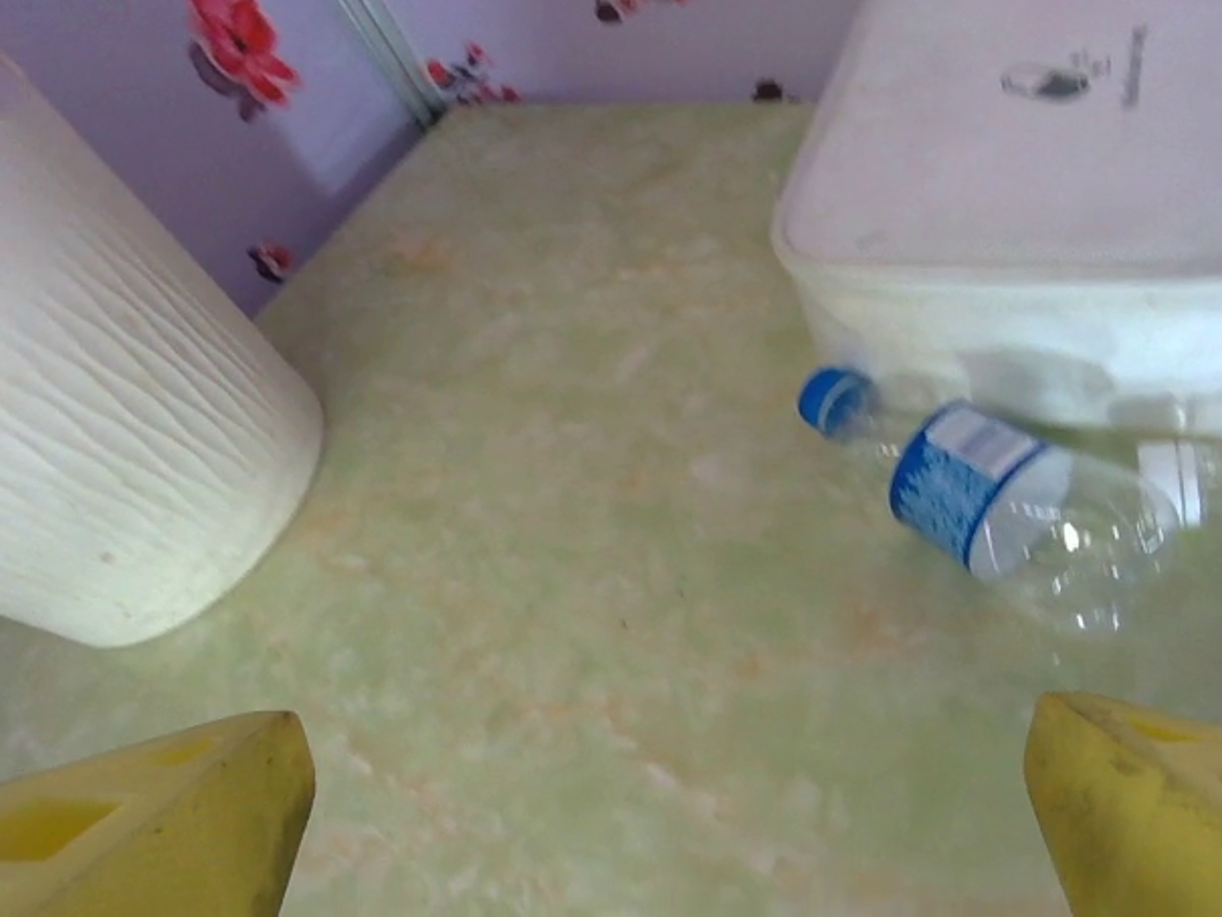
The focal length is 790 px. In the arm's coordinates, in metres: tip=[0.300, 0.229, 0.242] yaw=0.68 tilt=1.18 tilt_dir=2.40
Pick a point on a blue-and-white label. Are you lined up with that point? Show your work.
Blue-and-white label: pixel (962, 457)
Going straight down, the gripper lands: below the picture
Gap right in the picture ≈ 0.061 m
Gap up in the picture ≈ 0.151 m
Picture right, in the arm's axes = (cos(yaw), sin(yaw)) = (cos(0.68), sin(0.68)) = (0.778, 0.629)
Picture up, in the arm's axes = (-sin(yaw), cos(yaw)) = (-0.629, 0.778)
Move = gap right × picture right + gap up × picture up = 0.061 × (0.778, 0.629) + 0.151 × (-0.629, 0.778) = (-0.048, 0.156) m
Goal = tip + move = (0.300, 0.229) + (-0.048, 0.156) = (0.252, 0.385) m
Length of the move = √((-0.048)² + 0.156²) = 0.163 m
Lined up (within 0.02 m)? 0.163 ≥ 0.02, so no
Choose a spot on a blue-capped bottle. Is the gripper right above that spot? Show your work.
Blue-capped bottle: pixel (1057, 524)
Going straight down, the gripper lands: below the picture
Gap right in the picture ≈ 0.093 m
Gap up in the picture ≈ 0.149 m
Picture right, in the arm's axes = (cos(yaw), sin(yaw)) = (cos(0.68), sin(0.68)) = (0.778, 0.629)
Picture up, in the arm's axes = (-sin(yaw), cos(yaw)) = (-0.629, 0.778)
Move = gap right × picture right + gap up × picture up = 0.093 × (0.778, 0.629) + 0.149 × (-0.629, 0.778) = (-0.021, 0.174) m
Goal = tip + move = (0.300, 0.229) + (-0.021, 0.174) = (0.279, 0.403) m
Length of the move = √((-0.021)² + 0.174²) = 0.175 m
Lined up (within 0.02 m)? 0.175 ≥ 0.02, so no
